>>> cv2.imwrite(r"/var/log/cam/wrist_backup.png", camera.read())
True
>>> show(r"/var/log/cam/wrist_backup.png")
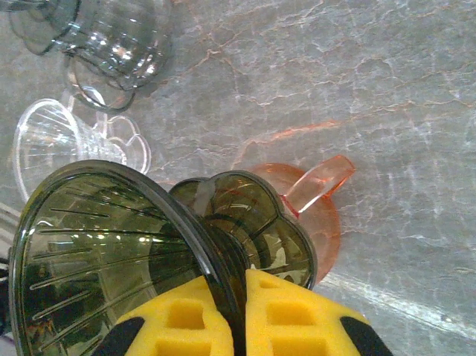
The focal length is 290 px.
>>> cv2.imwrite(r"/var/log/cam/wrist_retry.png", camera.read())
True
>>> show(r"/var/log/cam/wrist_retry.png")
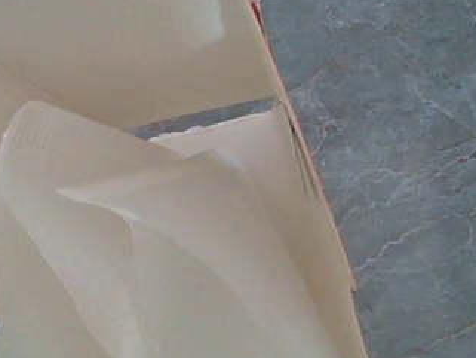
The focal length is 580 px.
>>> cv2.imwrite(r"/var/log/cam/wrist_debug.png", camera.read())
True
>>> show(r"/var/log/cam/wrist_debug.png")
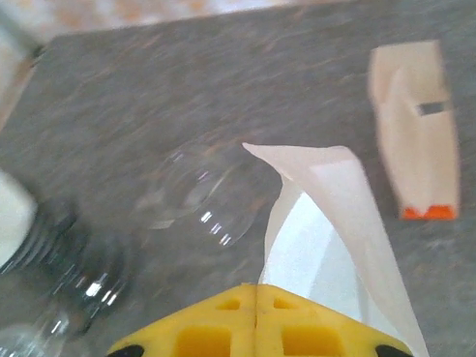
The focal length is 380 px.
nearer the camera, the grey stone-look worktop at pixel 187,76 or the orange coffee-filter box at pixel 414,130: orange coffee-filter box
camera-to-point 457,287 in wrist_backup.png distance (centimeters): 18.7
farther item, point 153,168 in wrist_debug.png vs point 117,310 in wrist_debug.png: point 153,168 in wrist_debug.png
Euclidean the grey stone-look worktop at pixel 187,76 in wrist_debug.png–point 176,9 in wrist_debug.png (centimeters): 15.3
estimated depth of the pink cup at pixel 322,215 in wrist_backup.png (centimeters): 22.1
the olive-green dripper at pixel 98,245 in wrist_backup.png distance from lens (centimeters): 13.0
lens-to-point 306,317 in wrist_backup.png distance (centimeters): 6.8
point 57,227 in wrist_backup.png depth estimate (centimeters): 11.8
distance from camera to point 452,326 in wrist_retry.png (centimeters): 20.4
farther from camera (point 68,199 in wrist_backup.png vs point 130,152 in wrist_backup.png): point 130,152 in wrist_backup.png
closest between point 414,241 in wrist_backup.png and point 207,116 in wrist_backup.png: point 414,241 in wrist_backup.png
